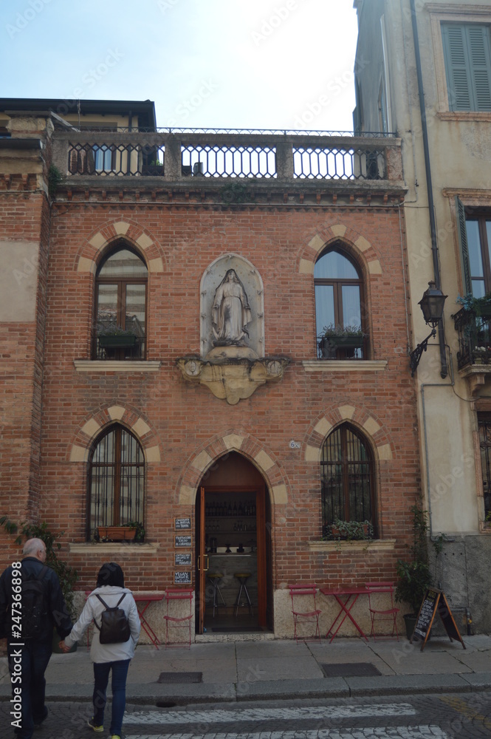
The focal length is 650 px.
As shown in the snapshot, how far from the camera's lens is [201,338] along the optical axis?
1205 centimetres

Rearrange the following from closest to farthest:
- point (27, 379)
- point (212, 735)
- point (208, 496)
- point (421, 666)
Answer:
point (212, 735), point (421, 666), point (27, 379), point (208, 496)

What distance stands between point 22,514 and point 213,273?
5.46m

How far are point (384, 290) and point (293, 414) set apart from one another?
3008 millimetres

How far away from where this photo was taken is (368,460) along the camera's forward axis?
1210cm

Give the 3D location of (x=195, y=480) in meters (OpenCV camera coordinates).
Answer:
(-0.89, 1.97, 11.53)

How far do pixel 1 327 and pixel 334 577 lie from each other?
7.24m

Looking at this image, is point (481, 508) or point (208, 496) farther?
point (208, 496)

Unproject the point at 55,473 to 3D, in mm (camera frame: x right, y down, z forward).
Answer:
(-3335, 1816, 11414)

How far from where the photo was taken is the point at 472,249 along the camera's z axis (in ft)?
42.3

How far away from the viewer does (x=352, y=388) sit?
12.1 m

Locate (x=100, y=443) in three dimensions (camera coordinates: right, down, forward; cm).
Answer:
(-263, 135, 1186)

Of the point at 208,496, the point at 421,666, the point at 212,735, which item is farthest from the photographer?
the point at 208,496

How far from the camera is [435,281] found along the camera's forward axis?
12.3m

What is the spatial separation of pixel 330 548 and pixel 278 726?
4477mm

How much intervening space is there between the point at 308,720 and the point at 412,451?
5.68m

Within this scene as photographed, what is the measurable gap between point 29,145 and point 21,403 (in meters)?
4.60

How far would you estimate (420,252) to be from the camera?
495 inches

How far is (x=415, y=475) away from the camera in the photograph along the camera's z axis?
11836mm

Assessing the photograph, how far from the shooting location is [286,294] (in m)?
12.3

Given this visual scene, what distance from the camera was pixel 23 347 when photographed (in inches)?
443

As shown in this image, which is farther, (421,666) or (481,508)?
(481,508)
